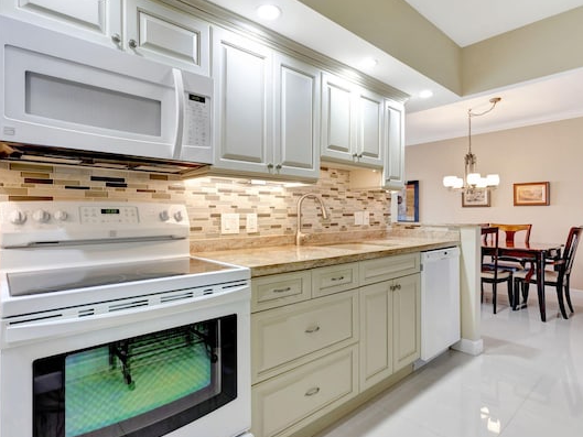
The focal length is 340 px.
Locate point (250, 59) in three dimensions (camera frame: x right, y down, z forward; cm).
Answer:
(-22, -85, 184)

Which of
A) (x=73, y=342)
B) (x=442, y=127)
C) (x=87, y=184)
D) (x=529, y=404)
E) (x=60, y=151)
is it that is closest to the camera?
(x=73, y=342)

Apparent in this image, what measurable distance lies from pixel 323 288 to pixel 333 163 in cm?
100

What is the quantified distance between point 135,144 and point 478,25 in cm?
271

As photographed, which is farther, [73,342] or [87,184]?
[87,184]

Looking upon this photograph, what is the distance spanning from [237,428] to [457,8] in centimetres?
294

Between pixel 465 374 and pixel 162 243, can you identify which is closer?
pixel 162 243

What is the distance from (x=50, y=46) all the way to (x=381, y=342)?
2137mm

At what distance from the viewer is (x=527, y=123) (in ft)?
16.4

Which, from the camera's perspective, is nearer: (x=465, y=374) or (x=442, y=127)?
(x=465, y=374)

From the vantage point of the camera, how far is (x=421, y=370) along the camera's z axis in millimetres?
2504

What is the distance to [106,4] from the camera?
1.39m

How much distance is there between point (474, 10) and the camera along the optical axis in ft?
8.07

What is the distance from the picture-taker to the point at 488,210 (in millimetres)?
5421

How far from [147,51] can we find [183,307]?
1099mm

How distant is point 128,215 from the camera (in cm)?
167

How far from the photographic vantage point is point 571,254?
378 centimetres

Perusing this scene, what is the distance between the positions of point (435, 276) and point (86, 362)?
7.28ft

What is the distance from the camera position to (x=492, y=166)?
537 cm

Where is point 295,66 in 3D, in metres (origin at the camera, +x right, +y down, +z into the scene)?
(0.03, -0.91, 2.06)

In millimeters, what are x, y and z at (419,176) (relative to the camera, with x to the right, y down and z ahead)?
(2352, -774, 6310)

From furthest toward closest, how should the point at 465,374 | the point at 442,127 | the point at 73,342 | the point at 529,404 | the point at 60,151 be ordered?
the point at 442,127 → the point at 465,374 → the point at 529,404 → the point at 60,151 → the point at 73,342

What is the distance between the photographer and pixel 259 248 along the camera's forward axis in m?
2.22
